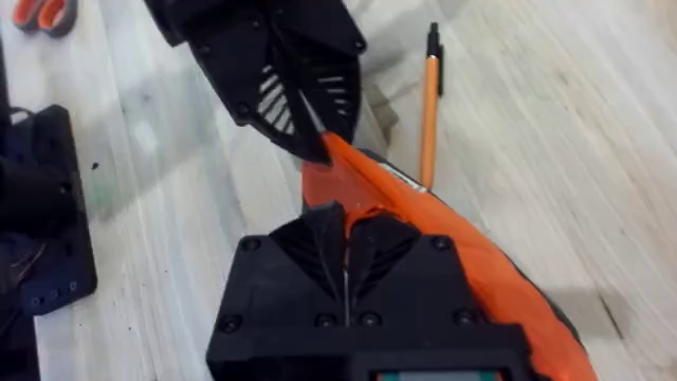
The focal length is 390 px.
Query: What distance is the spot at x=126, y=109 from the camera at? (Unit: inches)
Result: 15.3 in.
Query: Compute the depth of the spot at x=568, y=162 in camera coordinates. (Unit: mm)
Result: 286 mm.
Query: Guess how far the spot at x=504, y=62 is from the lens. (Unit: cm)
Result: 31.5 cm.
